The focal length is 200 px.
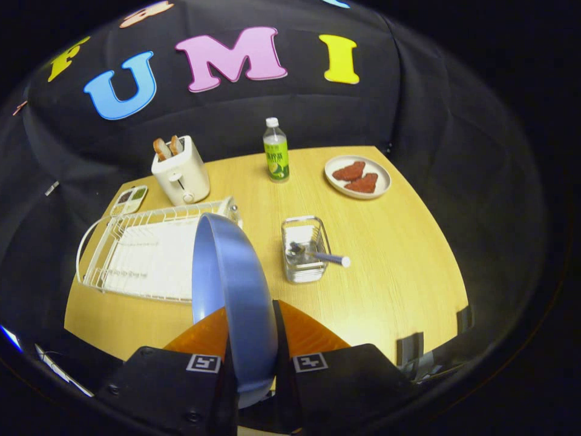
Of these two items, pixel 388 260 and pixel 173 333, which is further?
pixel 388 260

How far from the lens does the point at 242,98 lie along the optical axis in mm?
570

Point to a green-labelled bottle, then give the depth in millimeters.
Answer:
[276, 151], 486 millimeters

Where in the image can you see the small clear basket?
(303, 245)

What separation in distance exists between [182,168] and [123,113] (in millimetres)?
467

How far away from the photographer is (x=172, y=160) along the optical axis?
42.6 cm

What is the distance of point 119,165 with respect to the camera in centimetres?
61.3

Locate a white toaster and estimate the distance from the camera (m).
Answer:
(181, 172), 0.440 m

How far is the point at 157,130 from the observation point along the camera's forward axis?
0.565 metres

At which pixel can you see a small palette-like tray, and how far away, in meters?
(130, 198), 0.549 meters

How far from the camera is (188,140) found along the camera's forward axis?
50.3 cm

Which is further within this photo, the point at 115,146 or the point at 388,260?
the point at 115,146

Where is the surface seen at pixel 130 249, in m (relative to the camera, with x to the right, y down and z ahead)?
(-0.431, 0.097, 0.405)

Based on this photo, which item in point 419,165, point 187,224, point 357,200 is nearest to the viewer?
point 187,224

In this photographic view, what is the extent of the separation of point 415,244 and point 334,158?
381 mm

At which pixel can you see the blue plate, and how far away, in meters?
[229, 272], 0.092 meters

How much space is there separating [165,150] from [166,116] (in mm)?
249

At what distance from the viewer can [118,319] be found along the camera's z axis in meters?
0.275

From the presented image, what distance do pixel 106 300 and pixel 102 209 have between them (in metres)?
0.712

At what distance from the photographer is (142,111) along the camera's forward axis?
1.553 feet

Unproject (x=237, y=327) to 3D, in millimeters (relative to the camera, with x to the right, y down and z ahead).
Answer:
(-22, 57, 74)

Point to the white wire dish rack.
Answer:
(138, 254)

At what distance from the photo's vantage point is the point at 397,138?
2.848ft
